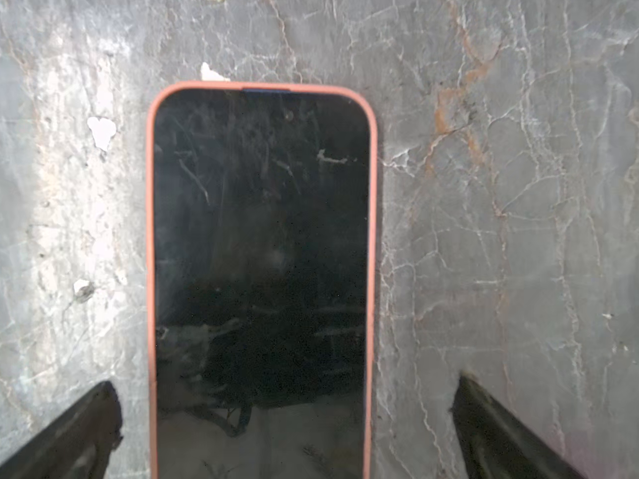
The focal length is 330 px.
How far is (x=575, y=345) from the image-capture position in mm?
153

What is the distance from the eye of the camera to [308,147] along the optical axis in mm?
109

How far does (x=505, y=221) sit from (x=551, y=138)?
36 millimetres

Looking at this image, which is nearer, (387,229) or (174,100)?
(174,100)

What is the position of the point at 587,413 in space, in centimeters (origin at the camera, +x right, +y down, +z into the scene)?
(10.9, 6.6, 15.7)

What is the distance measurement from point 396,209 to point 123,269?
0.100 metres

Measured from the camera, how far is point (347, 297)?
0.387 ft

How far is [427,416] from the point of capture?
14.2 cm

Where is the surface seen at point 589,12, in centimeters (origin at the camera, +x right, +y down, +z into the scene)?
(10.6, -8.5, 13.8)

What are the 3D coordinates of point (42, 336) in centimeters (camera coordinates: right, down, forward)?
(-9.4, 3.1, 10.7)

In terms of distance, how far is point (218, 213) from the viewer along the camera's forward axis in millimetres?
106

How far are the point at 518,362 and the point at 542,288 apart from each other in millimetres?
29

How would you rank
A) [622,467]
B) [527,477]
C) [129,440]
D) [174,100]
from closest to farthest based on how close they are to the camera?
[527,477] < [174,100] < [129,440] < [622,467]

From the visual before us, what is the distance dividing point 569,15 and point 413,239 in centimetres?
10.3

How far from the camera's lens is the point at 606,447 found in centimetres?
16.1

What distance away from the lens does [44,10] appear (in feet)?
0.312

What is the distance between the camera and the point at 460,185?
0.440 ft

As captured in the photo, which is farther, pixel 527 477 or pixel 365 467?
pixel 365 467

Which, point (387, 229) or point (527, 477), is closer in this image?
point (527, 477)

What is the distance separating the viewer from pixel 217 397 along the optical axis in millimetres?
113

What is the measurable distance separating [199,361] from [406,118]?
109 mm

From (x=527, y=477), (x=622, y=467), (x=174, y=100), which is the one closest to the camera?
(x=527, y=477)
